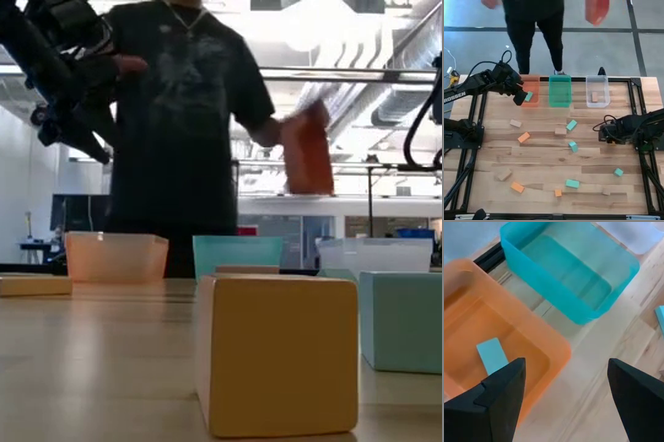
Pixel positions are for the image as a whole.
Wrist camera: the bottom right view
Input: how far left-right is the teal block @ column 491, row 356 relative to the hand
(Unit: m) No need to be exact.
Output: About 0.09 m to the left, I think.
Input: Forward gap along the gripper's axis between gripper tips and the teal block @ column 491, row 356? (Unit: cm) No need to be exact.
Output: 14 cm in the pointing direction.
